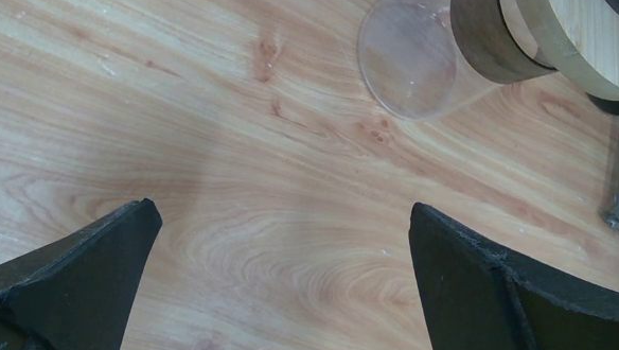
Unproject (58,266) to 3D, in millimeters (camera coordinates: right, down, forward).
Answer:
(-50, 18, 88)

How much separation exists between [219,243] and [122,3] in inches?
5.52

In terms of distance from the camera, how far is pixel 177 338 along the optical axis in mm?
241

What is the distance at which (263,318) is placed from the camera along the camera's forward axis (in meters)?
0.264

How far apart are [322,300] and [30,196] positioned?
0.171 meters

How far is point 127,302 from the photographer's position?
12.8cm

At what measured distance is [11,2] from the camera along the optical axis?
212 mm

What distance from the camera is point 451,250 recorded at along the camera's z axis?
0.383 ft

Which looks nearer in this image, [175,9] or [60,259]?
[60,259]

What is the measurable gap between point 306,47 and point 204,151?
9.3cm

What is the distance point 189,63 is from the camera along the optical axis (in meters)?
0.251

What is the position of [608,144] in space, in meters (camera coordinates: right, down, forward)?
(0.262, -0.027, 0.416)

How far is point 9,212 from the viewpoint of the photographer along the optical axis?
0.683ft

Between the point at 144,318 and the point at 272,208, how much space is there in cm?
9.1

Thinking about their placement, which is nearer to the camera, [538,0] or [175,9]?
[538,0]

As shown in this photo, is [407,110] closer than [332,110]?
No

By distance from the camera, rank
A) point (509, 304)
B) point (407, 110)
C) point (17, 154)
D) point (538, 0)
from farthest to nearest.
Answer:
point (407, 110) > point (17, 154) > point (538, 0) > point (509, 304)

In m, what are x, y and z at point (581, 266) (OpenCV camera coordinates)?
(0.222, 0.075, 0.390)

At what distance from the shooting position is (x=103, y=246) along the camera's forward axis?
0.108 m

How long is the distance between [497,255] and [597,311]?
1.28 inches

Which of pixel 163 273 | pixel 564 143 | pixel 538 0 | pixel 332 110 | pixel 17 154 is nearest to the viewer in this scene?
pixel 538 0

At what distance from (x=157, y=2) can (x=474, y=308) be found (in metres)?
0.223

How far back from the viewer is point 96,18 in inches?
9.04
